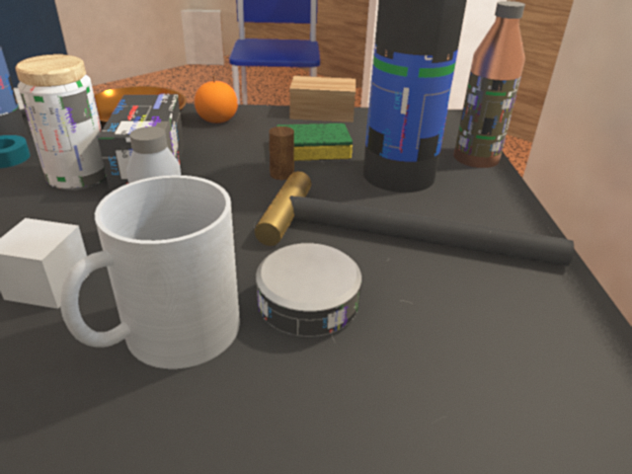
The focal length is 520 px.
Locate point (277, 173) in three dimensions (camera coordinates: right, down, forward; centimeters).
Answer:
(-4.5, -7.5, 60.9)

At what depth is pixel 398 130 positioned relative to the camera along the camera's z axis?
21.90 inches

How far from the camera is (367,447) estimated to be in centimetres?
32.5

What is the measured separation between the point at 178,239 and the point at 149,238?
96mm

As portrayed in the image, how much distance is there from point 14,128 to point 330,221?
451 millimetres

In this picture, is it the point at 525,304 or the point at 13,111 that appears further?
the point at 13,111

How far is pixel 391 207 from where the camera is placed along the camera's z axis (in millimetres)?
568

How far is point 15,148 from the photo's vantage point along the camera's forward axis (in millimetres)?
619

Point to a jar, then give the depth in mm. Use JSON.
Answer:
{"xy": [62, 119], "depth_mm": 529}

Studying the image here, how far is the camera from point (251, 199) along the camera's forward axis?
22.56 inches

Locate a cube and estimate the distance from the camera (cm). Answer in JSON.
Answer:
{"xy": [39, 261], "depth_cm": 39.4}

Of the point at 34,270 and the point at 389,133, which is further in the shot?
the point at 389,133

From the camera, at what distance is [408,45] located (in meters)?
0.51

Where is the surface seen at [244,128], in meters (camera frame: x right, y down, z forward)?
(-0.102, -0.155, 0.737)

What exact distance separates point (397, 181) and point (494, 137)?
145mm

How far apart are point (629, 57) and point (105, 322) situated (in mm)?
649

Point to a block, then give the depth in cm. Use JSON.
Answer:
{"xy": [322, 99], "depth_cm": 75.2}

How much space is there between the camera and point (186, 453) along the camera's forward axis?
0.32 meters

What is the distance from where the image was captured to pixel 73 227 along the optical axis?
1.412ft

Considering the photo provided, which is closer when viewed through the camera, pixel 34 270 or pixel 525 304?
pixel 34 270

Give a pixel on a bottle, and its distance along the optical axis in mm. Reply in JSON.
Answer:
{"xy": [492, 90], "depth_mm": 600}
